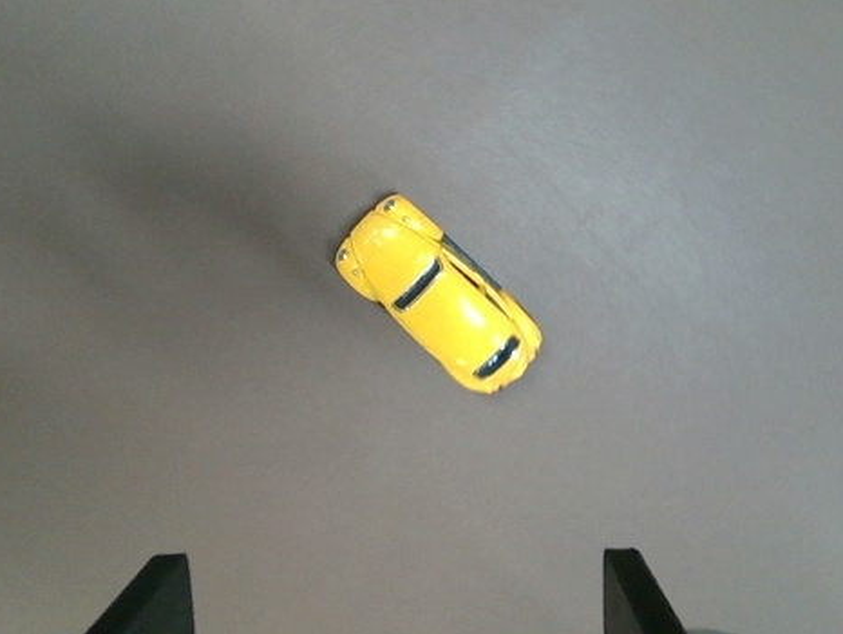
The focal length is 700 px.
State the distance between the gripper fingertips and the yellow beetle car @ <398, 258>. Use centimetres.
15.3 centimetres.
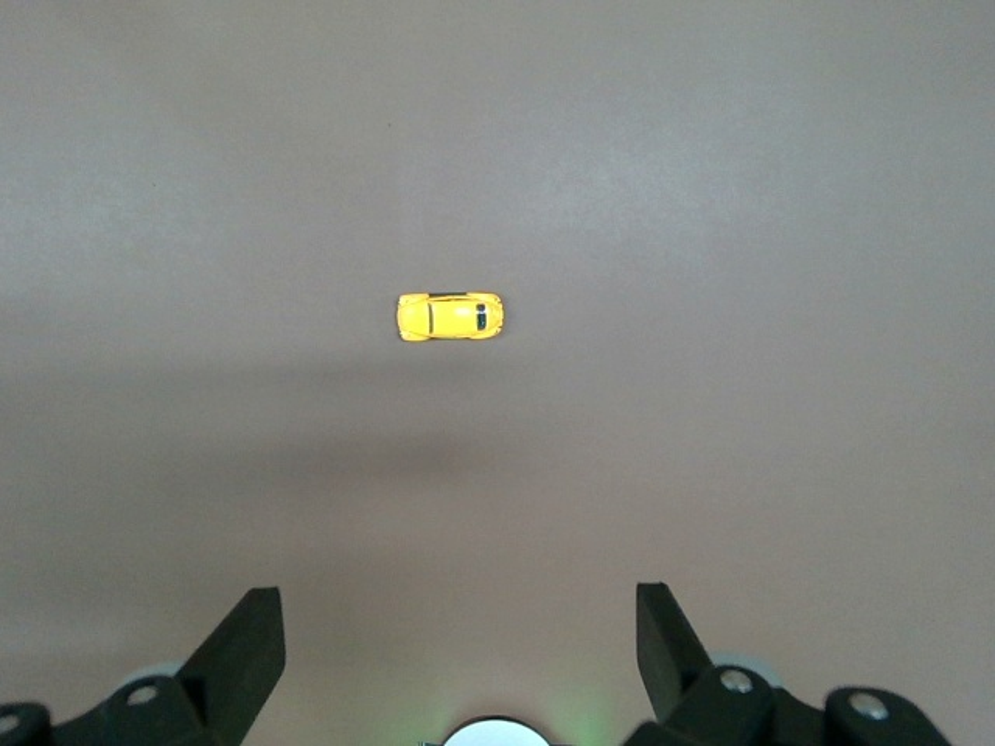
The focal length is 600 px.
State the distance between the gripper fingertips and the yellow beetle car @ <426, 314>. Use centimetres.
43.3 centimetres.
